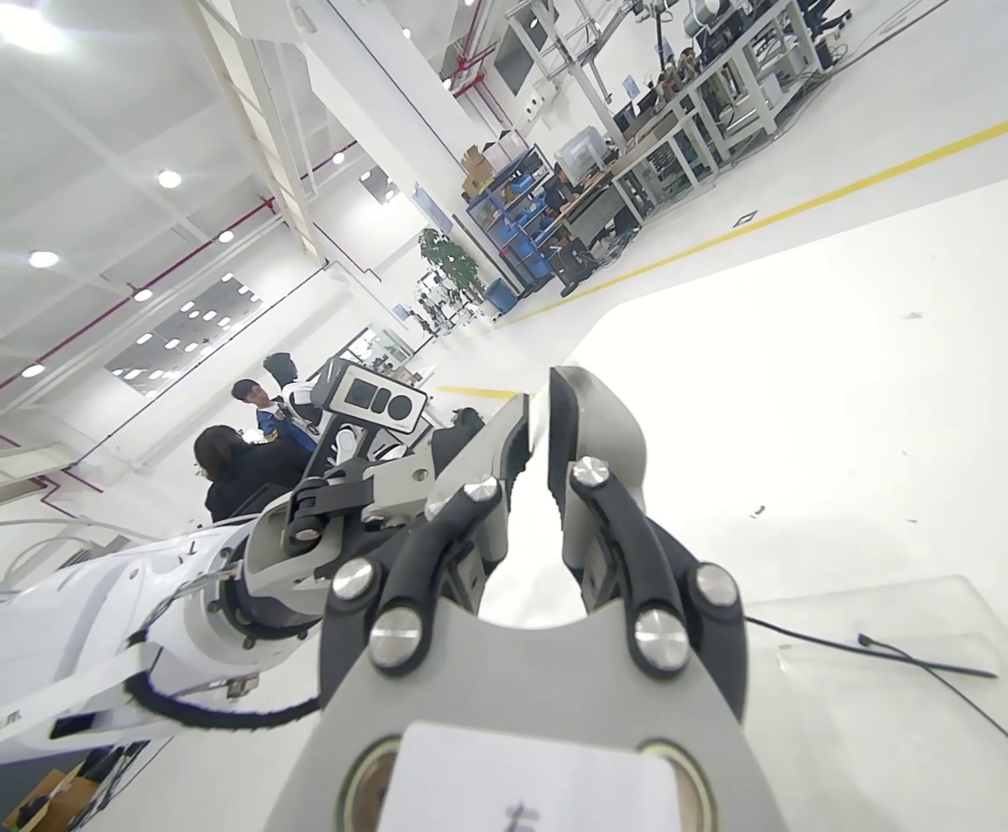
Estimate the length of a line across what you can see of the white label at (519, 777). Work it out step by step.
Real size ≈ 3.5 cm
Edges: (393, 777), (674, 777)
Apparent size = 674 - 393 = 281 px
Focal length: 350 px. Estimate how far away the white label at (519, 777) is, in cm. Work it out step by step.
Depth = focal length × real size / apparent size = 350 × 3.5 / 281 = 4.4 cm
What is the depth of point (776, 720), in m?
0.18
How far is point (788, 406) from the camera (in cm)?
29.9
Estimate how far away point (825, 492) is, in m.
0.23
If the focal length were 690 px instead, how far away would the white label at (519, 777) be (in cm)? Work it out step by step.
Depth = focal length × real size / apparent size = 690 × 3.5 / 281 = 8.6 cm
